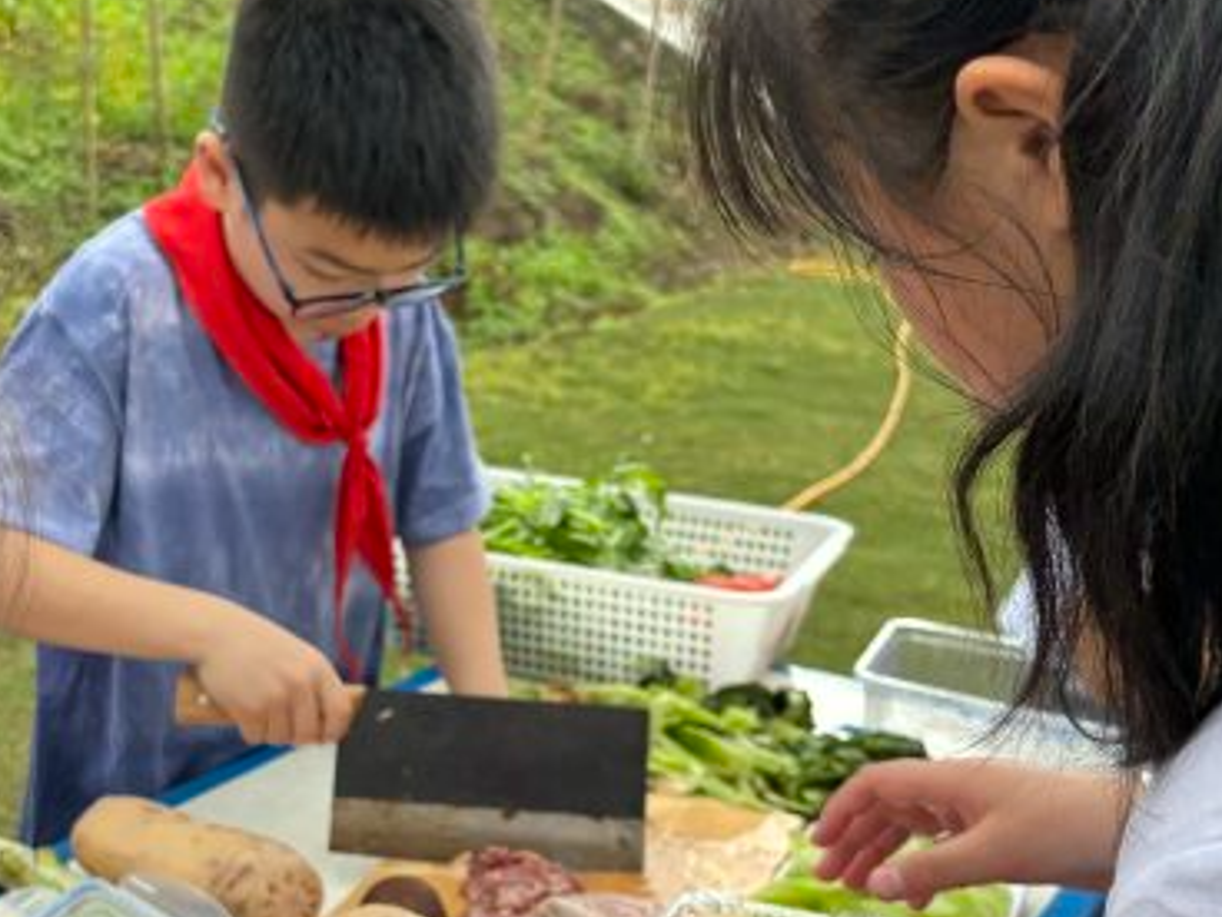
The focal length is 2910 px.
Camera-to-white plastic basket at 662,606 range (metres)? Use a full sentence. In camera coordinates, the white plastic basket at 662,606 has a depth of 2.19 meters.
